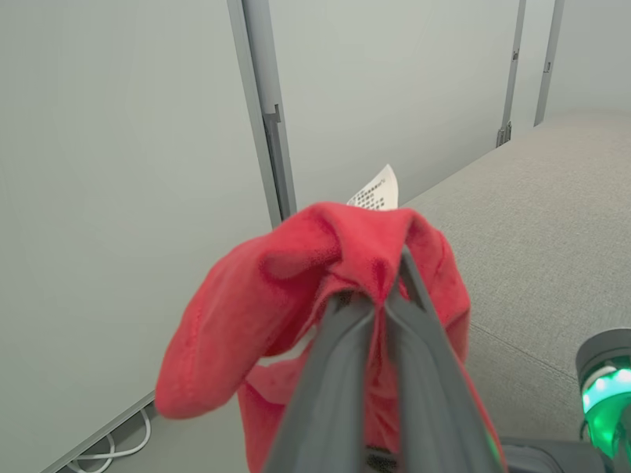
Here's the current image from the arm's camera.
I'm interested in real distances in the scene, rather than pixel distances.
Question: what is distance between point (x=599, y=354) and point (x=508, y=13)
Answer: Around 137.7 cm.

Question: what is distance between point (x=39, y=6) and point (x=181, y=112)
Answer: Around 20.2 cm.

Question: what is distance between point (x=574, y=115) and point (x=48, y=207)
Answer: Around 127.7 cm.

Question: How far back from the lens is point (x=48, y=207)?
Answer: 55.2 cm or so.

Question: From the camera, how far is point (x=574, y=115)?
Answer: That's 103.5 cm.

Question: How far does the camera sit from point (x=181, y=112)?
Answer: That's 62.6 cm.

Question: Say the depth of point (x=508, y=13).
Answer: About 114.4 cm.

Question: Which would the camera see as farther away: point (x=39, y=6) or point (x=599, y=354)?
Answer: That would be point (x=39, y=6).

